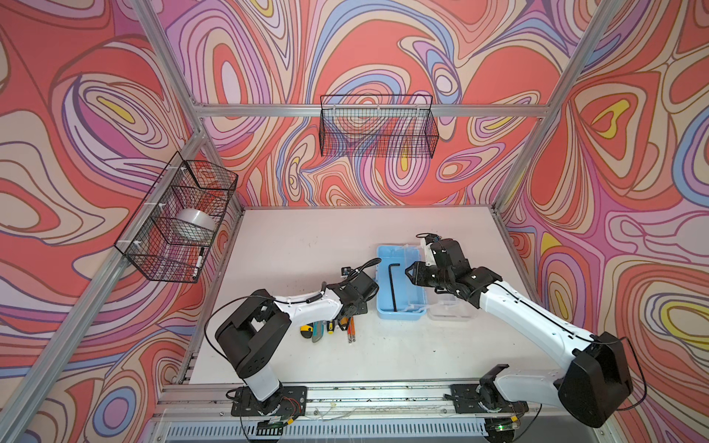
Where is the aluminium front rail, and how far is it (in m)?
(404, 411), 0.737 m
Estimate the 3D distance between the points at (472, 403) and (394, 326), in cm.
29.2
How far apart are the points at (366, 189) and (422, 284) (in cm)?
60.4
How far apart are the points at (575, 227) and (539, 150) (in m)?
0.343
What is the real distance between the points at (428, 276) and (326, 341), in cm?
39.4
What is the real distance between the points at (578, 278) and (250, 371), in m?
0.927
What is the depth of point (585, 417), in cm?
42.9
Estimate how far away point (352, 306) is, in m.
0.671
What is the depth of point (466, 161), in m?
1.117
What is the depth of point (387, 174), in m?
1.156
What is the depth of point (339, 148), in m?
1.059
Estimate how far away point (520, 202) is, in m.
1.123
